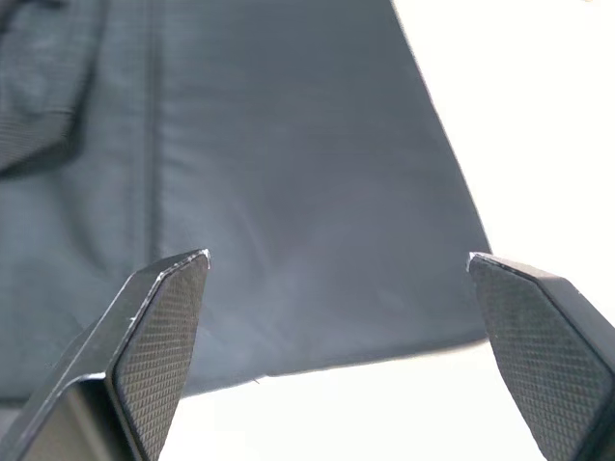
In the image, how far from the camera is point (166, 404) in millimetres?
75

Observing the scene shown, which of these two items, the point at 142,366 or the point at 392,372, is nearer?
the point at 142,366

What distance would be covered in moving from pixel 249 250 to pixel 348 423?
0.340 ft

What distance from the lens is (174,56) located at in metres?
0.26

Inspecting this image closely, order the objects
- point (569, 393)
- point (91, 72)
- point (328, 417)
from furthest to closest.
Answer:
point (91, 72), point (328, 417), point (569, 393)

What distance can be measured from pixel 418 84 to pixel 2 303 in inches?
11.47

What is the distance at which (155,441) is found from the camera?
7.0cm

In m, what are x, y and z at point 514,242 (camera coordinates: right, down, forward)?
(0.127, 0.007, 0.232)

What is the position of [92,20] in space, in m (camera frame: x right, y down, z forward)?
(-0.151, -0.147, 0.262)

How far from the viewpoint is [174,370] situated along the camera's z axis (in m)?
0.08

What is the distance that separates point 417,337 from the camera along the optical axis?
20.3 cm

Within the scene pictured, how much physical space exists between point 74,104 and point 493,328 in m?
0.27

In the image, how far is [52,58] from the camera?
255 mm

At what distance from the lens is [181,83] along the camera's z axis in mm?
248

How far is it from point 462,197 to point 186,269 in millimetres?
202

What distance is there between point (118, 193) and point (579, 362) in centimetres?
23.1

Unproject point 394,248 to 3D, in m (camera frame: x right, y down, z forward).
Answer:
(0.051, 0.011, 0.225)

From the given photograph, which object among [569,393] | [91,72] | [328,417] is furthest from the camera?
[91,72]

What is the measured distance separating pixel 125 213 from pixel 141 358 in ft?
0.58

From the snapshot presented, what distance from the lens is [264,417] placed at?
181 mm

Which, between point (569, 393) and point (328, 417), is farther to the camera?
point (328, 417)

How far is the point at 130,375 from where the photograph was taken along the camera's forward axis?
6.1 cm
